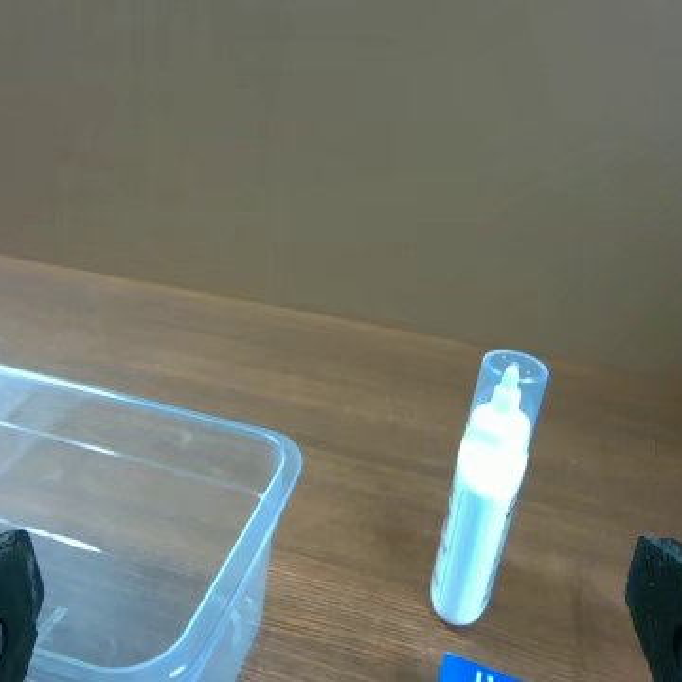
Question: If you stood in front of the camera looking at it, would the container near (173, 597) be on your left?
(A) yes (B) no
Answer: (B) no

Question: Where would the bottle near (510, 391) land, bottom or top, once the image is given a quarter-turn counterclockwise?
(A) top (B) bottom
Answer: (A) top

